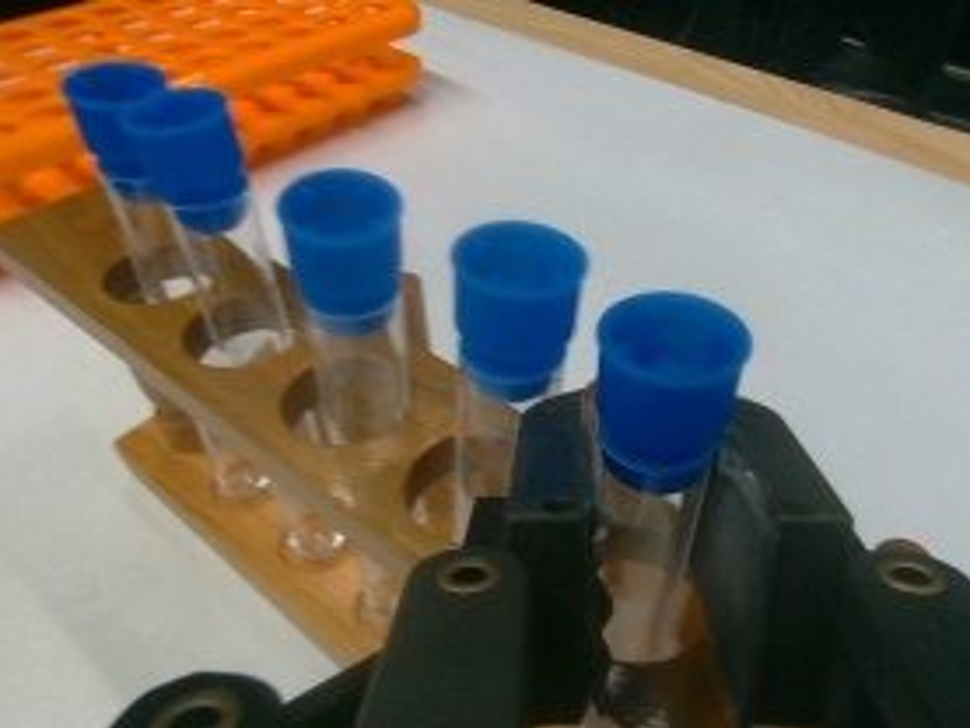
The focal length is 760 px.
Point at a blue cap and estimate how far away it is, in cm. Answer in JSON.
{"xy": [670, 337], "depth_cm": 7.5}
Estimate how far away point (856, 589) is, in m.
0.068
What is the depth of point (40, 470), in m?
0.230
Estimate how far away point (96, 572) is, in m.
0.205
